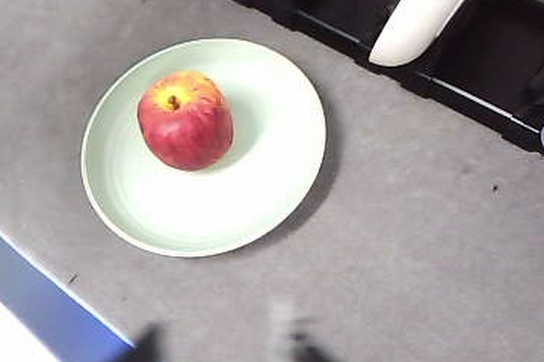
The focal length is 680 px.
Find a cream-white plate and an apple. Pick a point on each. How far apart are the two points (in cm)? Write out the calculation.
Cream-white plate: pixel (171, 211), depth ≈ 54.2 cm
Apple: pixel (185, 116), depth ≈ 49.8 cm
Difference across the image ≈ 7.1 cm
Depth difference = 54.2 − 49.8 = 4.4 cm
Straight-line distance = √(difference across the image² + depth difference²) = √(7.1² + 4.4²) = 8.4 cm
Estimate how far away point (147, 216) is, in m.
0.543
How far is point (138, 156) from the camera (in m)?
0.570
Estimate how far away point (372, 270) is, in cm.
49.9
